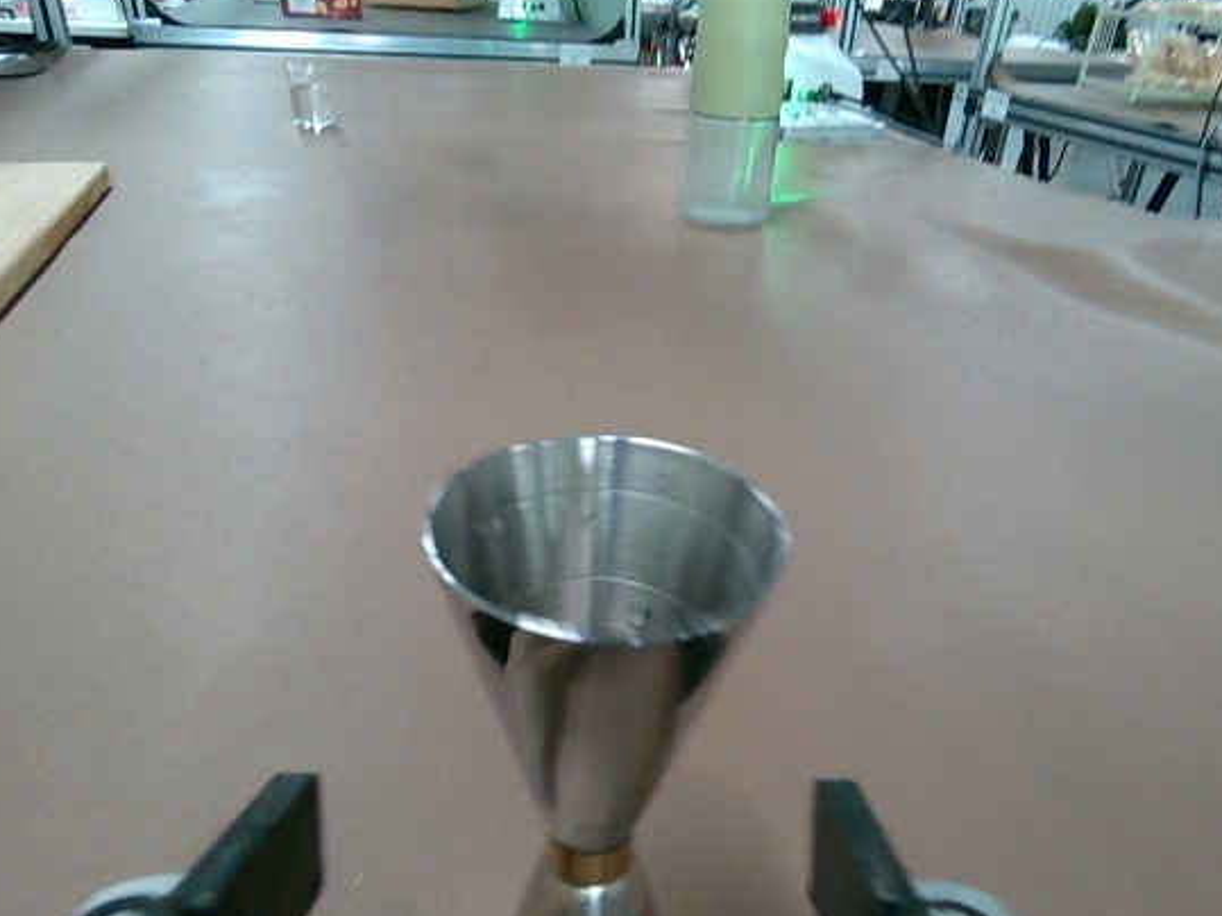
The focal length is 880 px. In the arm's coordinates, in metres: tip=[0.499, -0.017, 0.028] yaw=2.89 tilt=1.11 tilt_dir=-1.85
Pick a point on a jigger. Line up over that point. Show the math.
Jigger: at (604, 660)
Spot straight below the gripper: (569, 797)
Error right in the image ≈ 0.006 m
Error up in the image ≈ -0.027 m (measured in the arm's xy plane; from this camera angle, the point appears above the landing spot)
Image right, in the arm's axes = (cos(yaw), sin(yaw)) = (cos(2.89), sin(2.89)) = (-0.969, 0.249)
Image up, in the arm's axes = (-sin(yaw), cos(yaw)) = (-0.249, -0.969)
Move = error right × image right + error up × image up = 0.006 × (-0.969, 0.249) + (-0.027) × (-0.249, -0.969) = (0.001, 0.028) m
New position = tip + move = (0.499, -0.017) + (0.001, 0.028) = (0.500, 0.011) m
Length of the move = √(0.001² + 0.028²) = 0.028 m
Lined up before the move (within 0.02 m)? 0.028 ≥ 0.02, so no
